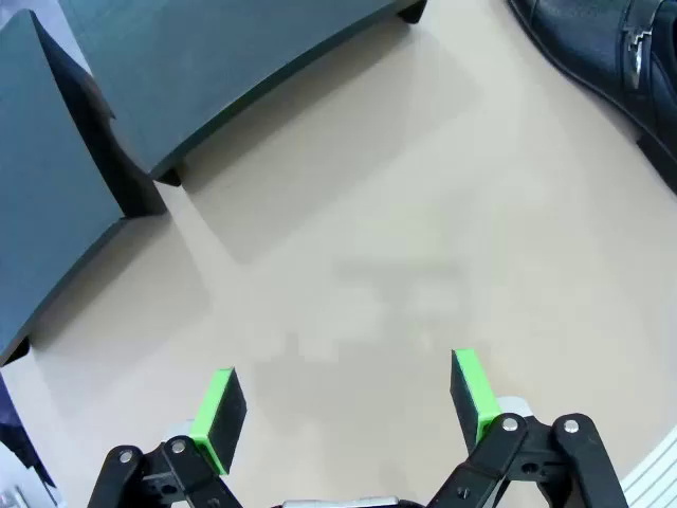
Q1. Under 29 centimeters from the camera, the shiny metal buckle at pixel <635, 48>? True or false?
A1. true

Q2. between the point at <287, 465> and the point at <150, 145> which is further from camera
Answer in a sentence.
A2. Of the point at <287, 465> and the point at <150, 145>, the camera is farther from the point at <287, 465>.

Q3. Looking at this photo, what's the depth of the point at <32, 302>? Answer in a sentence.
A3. From the viewpoint of this photo, the point at <32, 302> is 22 centimeters away.

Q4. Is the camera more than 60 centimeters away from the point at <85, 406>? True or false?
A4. false

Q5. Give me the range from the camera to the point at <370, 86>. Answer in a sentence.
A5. The range from the camera to the point at <370, 86> is 26 centimeters.

